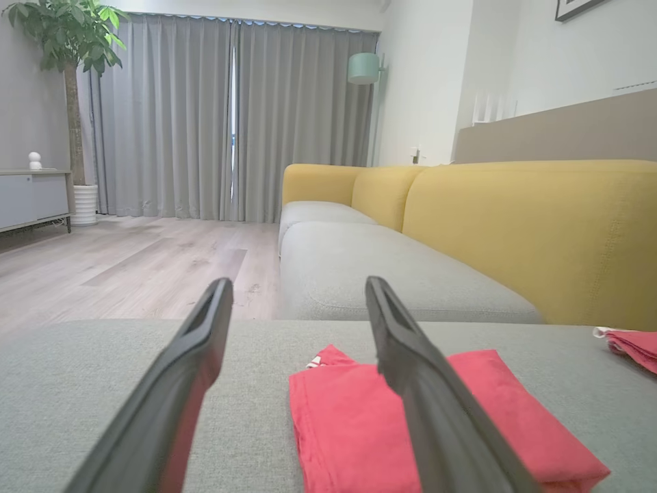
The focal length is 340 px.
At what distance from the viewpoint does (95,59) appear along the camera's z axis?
2.545m

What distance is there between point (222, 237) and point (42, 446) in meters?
2.676

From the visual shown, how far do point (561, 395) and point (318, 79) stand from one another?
12.386 feet

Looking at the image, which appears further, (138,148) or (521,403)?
(138,148)

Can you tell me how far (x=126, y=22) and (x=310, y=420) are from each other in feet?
14.130

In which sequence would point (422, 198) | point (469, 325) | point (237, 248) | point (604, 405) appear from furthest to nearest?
point (237, 248) → point (422, 198) → point (469, 325) → point (604, 405)

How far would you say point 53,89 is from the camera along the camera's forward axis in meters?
2.682

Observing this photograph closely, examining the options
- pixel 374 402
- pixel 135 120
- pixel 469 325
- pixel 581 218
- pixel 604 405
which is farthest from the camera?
pixel 135 120

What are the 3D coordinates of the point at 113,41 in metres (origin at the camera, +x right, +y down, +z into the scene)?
(-1.911, -1.842, 2.831)

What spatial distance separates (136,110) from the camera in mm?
3386

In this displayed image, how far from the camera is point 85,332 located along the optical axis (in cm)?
41.5

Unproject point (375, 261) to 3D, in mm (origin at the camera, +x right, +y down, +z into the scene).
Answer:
(124, 40, 915)

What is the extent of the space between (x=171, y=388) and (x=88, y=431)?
0.894 ft

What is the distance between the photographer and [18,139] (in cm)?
231.0

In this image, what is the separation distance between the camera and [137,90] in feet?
11.000

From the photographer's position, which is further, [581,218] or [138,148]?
[138,148]

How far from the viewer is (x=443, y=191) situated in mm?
1396

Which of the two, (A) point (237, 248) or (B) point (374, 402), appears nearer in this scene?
(B) point (374, 402)

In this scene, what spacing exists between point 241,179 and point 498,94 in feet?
8.483

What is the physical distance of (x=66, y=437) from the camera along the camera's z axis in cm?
23.6

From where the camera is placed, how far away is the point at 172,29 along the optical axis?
3.291m

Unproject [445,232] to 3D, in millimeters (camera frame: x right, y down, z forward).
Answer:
(447, -53, 1340)

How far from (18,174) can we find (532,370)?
2.738 m
